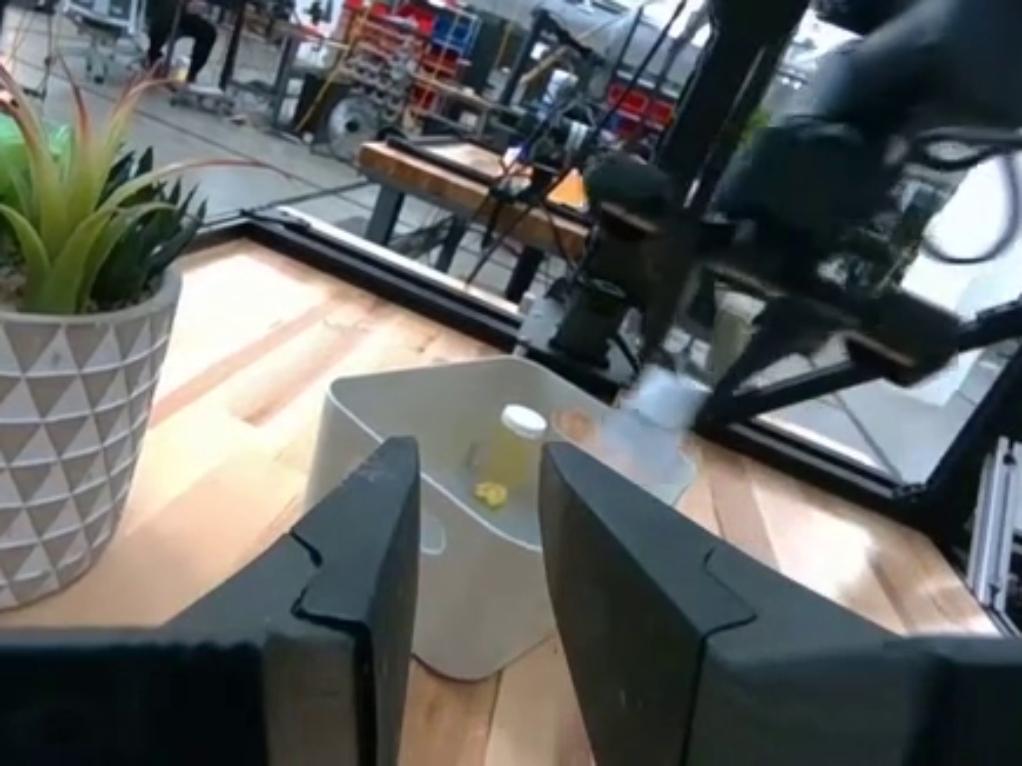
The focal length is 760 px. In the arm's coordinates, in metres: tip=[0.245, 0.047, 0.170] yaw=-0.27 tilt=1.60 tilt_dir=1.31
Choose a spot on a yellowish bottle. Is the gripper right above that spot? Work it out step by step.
Yellowish bottle: pixel (499, 449)
Where the gripper would land: below the picture
Error right in the picture ≈ 0.083 m
Error up in the picture ≈ 0.316 m
Picture right, in the arm's axes = (cos(yaw), sin(yaw)) = (cos(-0.27), sin(-0.27)) = (0.964, -0.267)
Picture up, in the arm's axes = (-sin(yaw), cos(yaw)) = (0.267, 0.964)
Move = error right × picture right + error up × picture up = 0.083 × (0.964, -0.267) + 0.316 × (0.267, 0.964) = (0.164, 0.282) m
New position = tip + move = (0.245, 0.047) + (0.164, 0.282) = (0.409, 0.329) m
Length of the move = √(0.164² + 0.282²) = 0.326 m
Lined up (within 0.02 m)? 0.326 ≥ 0.02, so no
